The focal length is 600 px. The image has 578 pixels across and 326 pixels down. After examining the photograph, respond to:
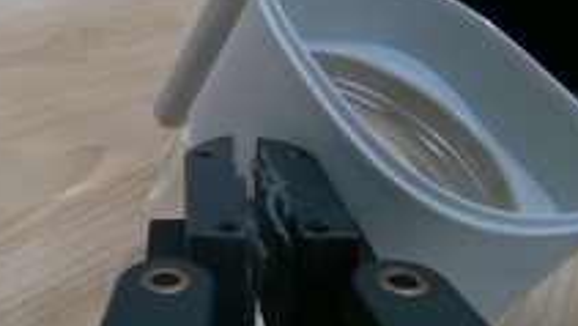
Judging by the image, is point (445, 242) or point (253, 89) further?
point (253, 89)

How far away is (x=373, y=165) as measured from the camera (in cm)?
9.5

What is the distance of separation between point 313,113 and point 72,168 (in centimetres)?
12.6

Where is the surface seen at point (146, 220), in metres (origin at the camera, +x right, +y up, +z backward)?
(-0.049, -0.020, -0.198)

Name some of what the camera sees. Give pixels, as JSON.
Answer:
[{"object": "white wall", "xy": [373, 223]}]

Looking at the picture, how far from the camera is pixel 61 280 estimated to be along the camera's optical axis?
0.546 feet

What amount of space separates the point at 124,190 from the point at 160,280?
136mm

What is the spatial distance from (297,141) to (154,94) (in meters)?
0.16

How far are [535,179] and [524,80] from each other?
0.081 ft

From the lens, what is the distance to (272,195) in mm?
92

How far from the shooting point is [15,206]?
176 millimetres

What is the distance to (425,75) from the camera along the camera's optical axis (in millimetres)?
174

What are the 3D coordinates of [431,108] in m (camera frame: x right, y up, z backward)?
(0.038, 0.015, -0.170)

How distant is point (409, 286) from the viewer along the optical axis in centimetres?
7.7

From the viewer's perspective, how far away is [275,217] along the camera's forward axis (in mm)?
88

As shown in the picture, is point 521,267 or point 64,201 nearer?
point 521,267

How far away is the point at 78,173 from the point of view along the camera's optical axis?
19.8 cm
